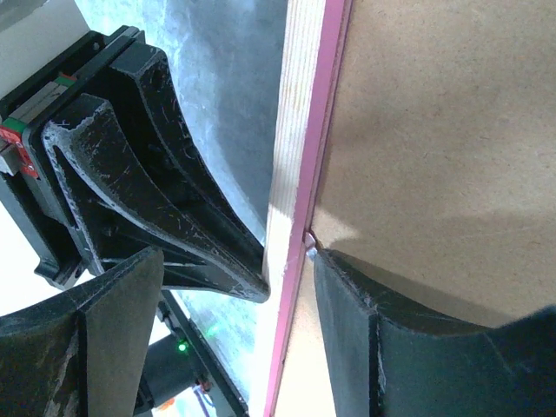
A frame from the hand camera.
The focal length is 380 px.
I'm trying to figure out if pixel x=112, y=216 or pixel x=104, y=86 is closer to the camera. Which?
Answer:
pixel x=104, y=86
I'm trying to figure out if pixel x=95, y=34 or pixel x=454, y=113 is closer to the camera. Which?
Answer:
pixel x=454, y=113
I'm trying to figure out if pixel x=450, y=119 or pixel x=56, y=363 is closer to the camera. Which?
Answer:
pixel x=56, y=363
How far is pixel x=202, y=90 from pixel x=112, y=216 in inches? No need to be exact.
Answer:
~4 inches
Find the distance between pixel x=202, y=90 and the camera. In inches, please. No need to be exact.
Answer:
~8 inches
